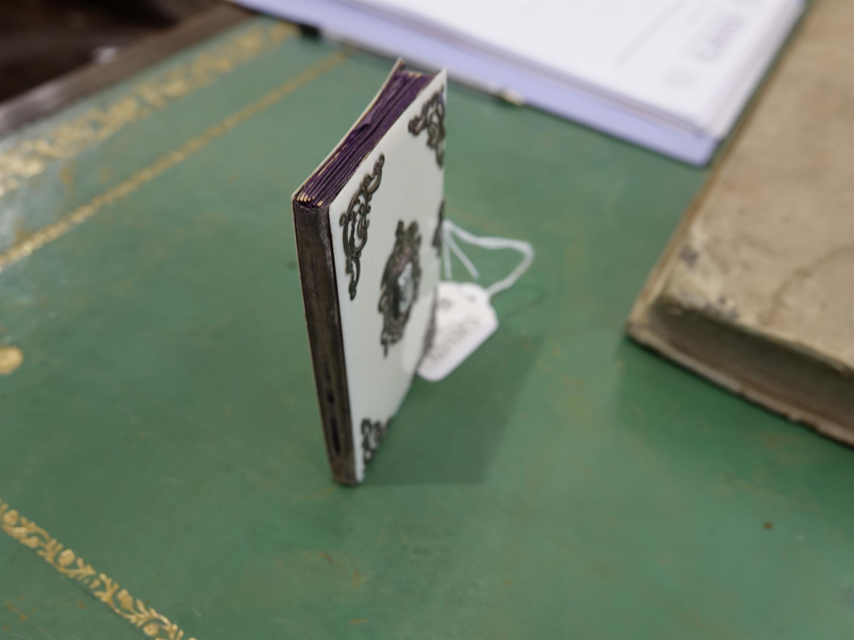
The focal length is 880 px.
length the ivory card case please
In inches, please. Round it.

Around 4 in

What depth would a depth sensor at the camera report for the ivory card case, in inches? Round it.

Around 9 in

